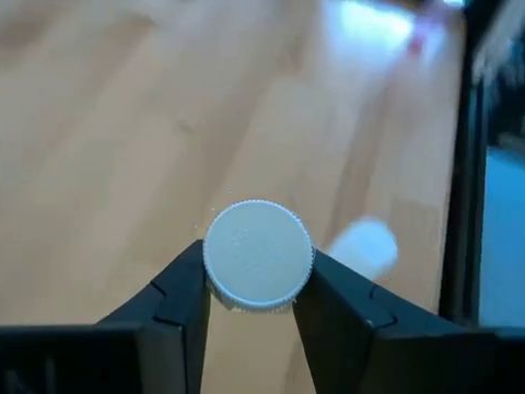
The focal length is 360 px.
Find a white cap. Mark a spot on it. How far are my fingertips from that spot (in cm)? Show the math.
Where the fingertips would meet: at (250, 262), depth ≈ 11.0 cm
White cap: at (256, 250), depth ≈ 8.6 cm
Forward = object depth - fingertip depth = 8.6 - 11.0 = -2.4 cm
Right of the fingertips ≈ -0.1 cm
Down from the fingertips ≈ -0.7 cm
Distance = √(forward² + right² + down²) = √((-2.4)² + (-0.1)² + (-0.7)²) = 2.5 cm
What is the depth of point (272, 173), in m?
0.309
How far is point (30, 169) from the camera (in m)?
0.291
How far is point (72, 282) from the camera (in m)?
0.252
